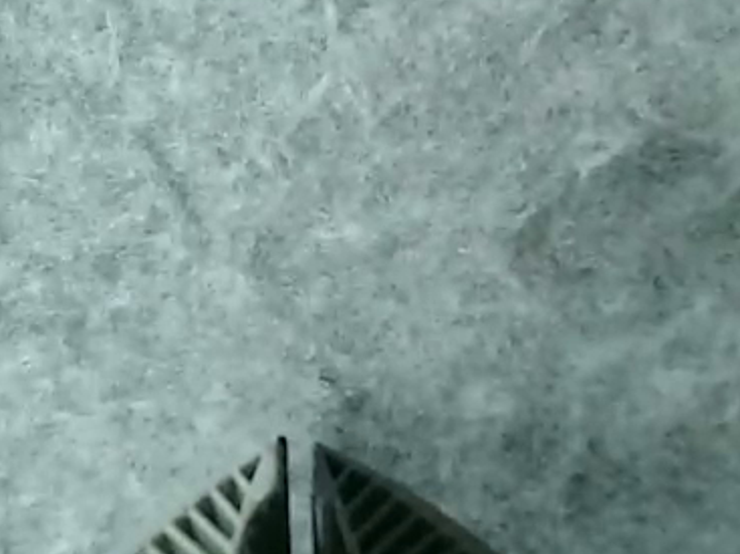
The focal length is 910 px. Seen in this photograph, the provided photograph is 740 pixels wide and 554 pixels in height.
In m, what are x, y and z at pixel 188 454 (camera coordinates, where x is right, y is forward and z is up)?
(-0.029, 0.144, -0.028)

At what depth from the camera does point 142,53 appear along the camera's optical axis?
166mm

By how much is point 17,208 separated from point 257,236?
42 mm

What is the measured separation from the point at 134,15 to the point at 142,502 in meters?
0.086

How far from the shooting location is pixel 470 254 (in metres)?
0.150

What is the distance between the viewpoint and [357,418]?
0.144 metres

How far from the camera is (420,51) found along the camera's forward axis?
0.162m

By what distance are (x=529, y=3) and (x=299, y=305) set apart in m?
0.067

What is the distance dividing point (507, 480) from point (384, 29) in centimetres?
8.1

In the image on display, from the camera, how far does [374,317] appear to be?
5.85 inches

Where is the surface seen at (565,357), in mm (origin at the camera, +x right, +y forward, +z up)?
(31, 144, -13)

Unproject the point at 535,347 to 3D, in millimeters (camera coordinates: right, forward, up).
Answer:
(27, 145, -11)

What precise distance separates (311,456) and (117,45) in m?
0.081

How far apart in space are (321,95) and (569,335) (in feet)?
0.195

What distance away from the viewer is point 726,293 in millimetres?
145

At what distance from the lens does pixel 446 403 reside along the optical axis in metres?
0.143

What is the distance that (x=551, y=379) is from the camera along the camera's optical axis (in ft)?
0.469

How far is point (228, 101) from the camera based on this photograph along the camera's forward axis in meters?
0.162

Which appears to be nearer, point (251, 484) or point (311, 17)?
point (251, 484)

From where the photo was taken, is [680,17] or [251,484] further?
[680,17]
